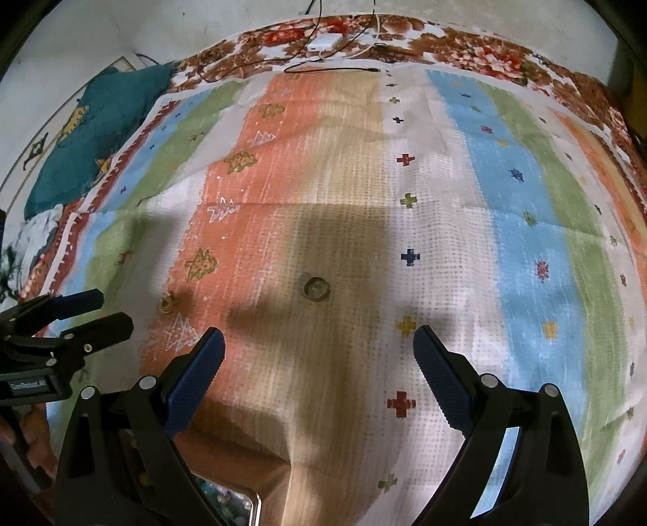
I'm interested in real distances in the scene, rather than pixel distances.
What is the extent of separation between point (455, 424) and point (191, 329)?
0.672 ft

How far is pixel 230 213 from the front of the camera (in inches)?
9.61

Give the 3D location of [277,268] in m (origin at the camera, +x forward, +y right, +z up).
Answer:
(0.207, -0.038, -0.003)

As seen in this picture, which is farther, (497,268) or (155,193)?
(155,193)

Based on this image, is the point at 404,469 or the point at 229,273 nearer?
the point at 404,469

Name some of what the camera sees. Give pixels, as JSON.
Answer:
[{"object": "round gold ring", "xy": [316, 287]}, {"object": "teal cushion", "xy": [101, 134]}]

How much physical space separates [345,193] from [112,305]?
29.5cm

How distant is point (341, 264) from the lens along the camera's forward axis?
0.660 feet

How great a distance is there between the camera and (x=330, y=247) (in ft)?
0.688

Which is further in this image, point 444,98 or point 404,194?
point 444,98

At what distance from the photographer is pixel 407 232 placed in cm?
20.4

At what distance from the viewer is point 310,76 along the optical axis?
0.375 m

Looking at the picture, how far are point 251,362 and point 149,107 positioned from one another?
75.2 cm

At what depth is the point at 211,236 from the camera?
0.235 meters

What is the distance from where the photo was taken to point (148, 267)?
0.230m

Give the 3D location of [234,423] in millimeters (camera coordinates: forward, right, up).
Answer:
(151, -67, -119)

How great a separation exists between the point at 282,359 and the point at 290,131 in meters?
0.282

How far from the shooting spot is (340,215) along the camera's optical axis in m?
0.223
